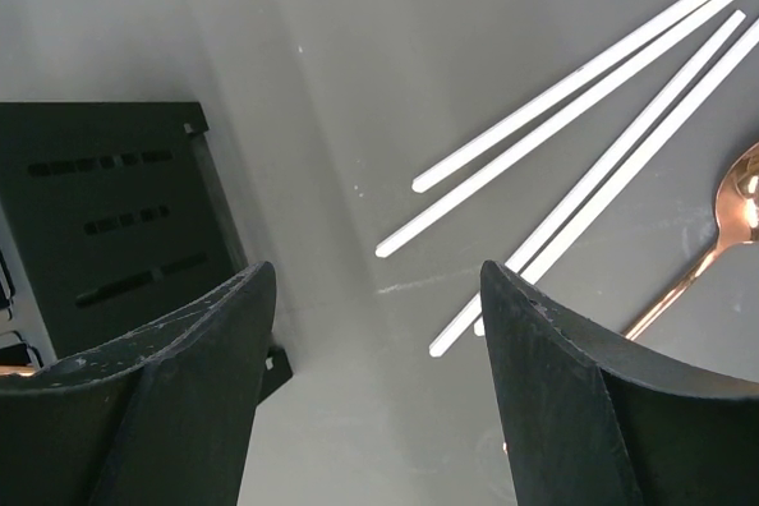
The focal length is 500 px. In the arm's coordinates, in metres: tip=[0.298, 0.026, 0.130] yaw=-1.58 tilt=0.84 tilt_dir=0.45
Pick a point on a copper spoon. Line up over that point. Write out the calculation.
Copper spoon: at (757, 196)
Spot straight below the gripper: (480, 214)
Offset right in the picture ≈ 0.112 m
Offset up in the picture ≈ 0.019 m
Picture right, in the arm's axes = (cos(yaw), sin(yaw)) = (cos(-1.58), sin(-1.58)) = (-0.009, -1.000)
Picture up, in the arm's axes = (-sin(yaw), cos(yaw)) = (1.000, -0.009)
Move = offset right × picture right + offset up × picture up = 0.112 × (-0.009, -1.000) + 0.019 × (1.000, -0.009) = (0.018, -0.112) m
Goal = tip + move = (0.298, 0.026) + (0.018, -0.112) = (0.316, -0.086) m
Length of the move = √(0.018² + (-0.112)²) = 0.113 m
Lined up before moving (within 0.02 m)? 0.113 ≥ 0.02, so no
